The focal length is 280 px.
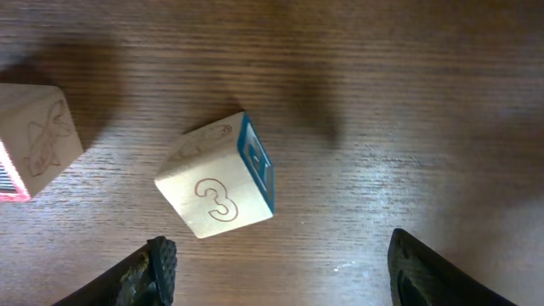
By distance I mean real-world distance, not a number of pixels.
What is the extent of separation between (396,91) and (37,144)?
0.128 meters

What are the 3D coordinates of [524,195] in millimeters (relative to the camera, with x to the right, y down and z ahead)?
(118, 19, 128)

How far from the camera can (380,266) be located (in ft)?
0.502

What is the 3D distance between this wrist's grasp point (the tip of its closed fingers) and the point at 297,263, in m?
0.065

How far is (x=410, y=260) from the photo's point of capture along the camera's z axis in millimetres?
86

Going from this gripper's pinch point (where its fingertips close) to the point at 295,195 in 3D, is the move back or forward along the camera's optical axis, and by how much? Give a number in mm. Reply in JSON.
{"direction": "forward", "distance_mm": 32}

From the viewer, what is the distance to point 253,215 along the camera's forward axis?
0.094 m

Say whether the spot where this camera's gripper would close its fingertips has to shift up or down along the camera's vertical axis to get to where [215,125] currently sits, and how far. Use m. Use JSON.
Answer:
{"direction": "up", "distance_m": 0.045}

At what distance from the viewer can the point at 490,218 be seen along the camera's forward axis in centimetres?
13.5

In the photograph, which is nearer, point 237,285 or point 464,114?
point 464,114

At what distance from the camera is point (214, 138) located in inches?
3.74

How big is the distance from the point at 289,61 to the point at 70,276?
0.564 feet

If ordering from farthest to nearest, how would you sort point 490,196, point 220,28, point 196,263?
point 196,263 → point 490,196 → point 220,28

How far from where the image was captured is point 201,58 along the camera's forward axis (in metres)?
0.097

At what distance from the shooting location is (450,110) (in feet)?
0.350

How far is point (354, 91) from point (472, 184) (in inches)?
2.91

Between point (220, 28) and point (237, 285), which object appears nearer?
point (220, 28)

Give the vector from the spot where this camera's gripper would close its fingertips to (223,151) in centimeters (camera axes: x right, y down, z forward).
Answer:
(-1.4, -3.4, -1.1)

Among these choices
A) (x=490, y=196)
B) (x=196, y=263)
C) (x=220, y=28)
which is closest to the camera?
(x=220, y=28)

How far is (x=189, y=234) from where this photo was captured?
0.462 feet

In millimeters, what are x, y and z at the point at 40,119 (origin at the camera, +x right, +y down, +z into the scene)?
(-79, -12, 93)

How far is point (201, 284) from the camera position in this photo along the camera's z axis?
0.530ft

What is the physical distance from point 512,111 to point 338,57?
0.073m

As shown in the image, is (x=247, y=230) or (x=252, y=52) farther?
(x=247, y=230)

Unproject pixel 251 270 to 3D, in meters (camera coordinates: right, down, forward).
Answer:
(-0.012, 0.066, 0.155)

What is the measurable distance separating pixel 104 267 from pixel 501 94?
0.208 metres

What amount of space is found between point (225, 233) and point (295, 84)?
3.26 inches
